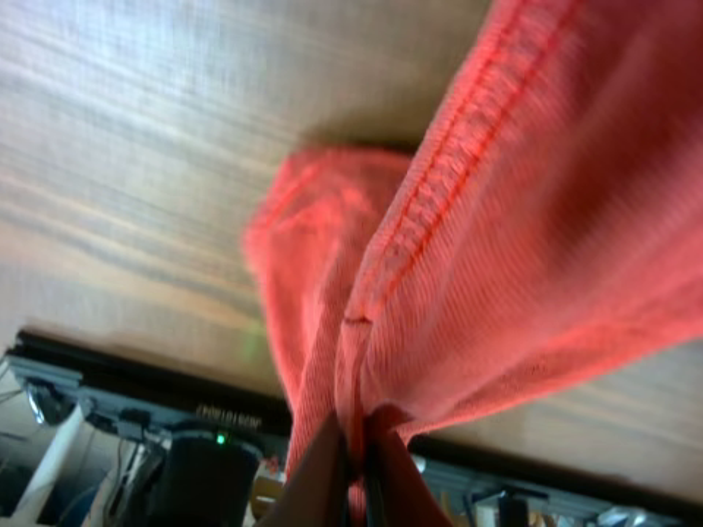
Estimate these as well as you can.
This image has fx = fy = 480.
<question>Need the camera-distance difference: the point at (568, 57) minus the point at (407, 494). (Unit: millimetres)</question>
<answer>74 mm.</answer>
<question>Which one is more distant from the lens: the point at (0, 426) or the point at (668, 278)?</question>
<answer>The point at (0, 426).</answer>
<question>Between the point at (382, 167) and the point at (535, 60), which is at greater depth?</question>
<answer>The point at (382, 167).</answer>
<question>The point at (382, 167) to the point at (668, 278), how far (millimetres)?</question>
<answer>124 mm.</answer>
<question>From where this photo was taken, how far away is the point at (642, 35) (millimetres)?</question>
<answer>131 mm.</answer>
<question>Next, the distance between the point at (568, 57) and the point at (535, 60). (Unit: millimetres)</question>
<answer>10 mm.</answer>
